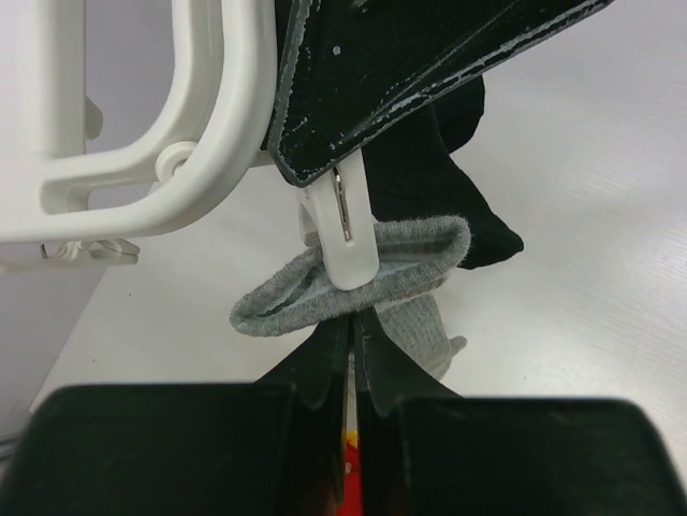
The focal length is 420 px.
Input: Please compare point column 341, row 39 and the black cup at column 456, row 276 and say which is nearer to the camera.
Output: There isn't a black cup in this view.
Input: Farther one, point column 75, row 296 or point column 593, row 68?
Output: Point column 75, row 296 is the farther one.
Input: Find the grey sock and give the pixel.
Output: column 408, row 282
